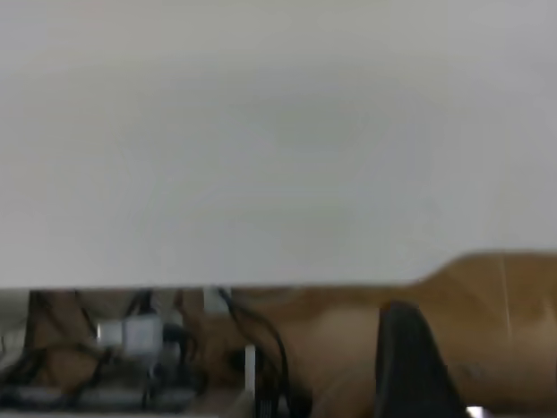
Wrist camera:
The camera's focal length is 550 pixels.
I'd like the distance from the camera to the point at (198, 36).
A: 209 centimetres
B: 100 centimetres
C: 435 centimetres
D: 48 centimetres
D
Distance of the table at (259, 127) from camera < 90 centimetres?
A: No
B: Yes
B
Is the point at (508, 360) or the point at (475, 149) the nearer one?
A: the point at (475, 149)
B: the point at (508, 360)
A
Depth estimate for the point at (147, 255), please.
A: 12 centimetres
B: 28 centimetres
C: 18 centimetres
D: 44 centimetres
D
Depth of the point at (199, 162) from the viewer?
A: 46 centimetres
B: 95 centimetres
A
How far is the point at (531, 146) from me, looking through this camera?
A: 12 centimetres
B: 29 centimetres
C: 19 centimetres
D: 45 centimetres
D
